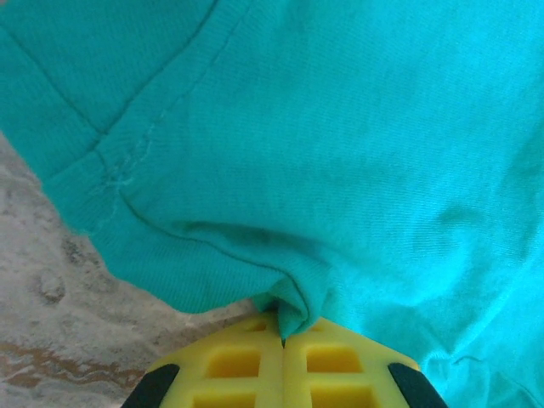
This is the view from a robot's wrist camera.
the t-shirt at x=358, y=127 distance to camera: 7.6 centimetres
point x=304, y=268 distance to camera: 7.8 centimetres
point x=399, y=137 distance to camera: 8.1 centimetres
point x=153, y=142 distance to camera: 6.0 centimetres
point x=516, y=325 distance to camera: 13.3 centimetres
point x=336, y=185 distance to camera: 7.8 centimetres
